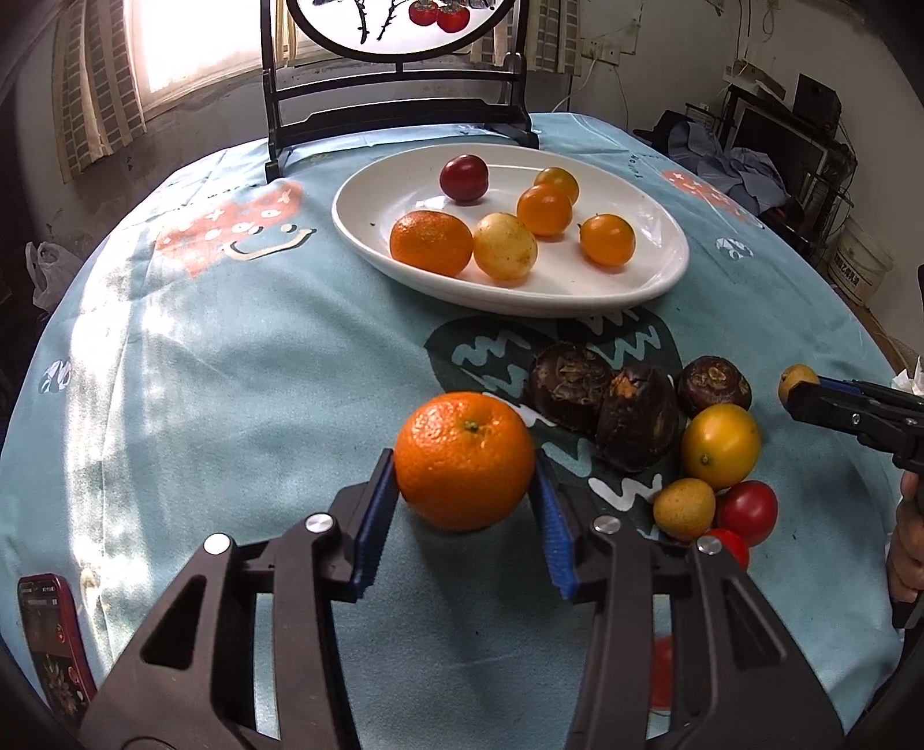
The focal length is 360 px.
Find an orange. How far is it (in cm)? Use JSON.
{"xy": [463, 452], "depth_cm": 9.8}
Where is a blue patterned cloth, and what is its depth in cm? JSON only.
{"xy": [200, 392], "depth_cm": 14.7}
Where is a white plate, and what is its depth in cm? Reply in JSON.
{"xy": [563, 285], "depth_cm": 20.3}
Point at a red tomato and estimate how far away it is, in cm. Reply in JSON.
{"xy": [749, 509], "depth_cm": 9.9}
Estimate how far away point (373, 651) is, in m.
0.088
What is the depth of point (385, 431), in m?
0.145
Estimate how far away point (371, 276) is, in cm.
21.0
